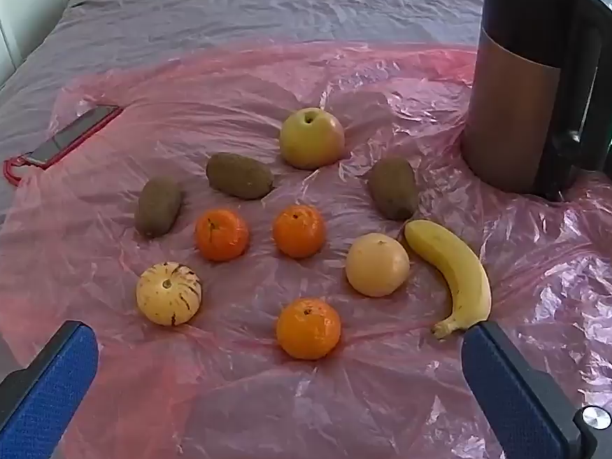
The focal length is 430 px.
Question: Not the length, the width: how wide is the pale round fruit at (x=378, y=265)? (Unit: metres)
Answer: roughly 0.052 m

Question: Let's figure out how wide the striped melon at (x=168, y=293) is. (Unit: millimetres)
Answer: roughly 53 mm

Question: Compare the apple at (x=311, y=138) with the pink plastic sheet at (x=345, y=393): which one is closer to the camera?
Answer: the pink plastic sheet

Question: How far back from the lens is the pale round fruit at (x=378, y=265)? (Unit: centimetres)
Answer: roughly 32.4 cm

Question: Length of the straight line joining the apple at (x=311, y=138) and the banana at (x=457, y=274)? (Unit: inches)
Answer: roughly 8.1 in

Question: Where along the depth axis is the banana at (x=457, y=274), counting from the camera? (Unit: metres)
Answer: roughly 0.312 m

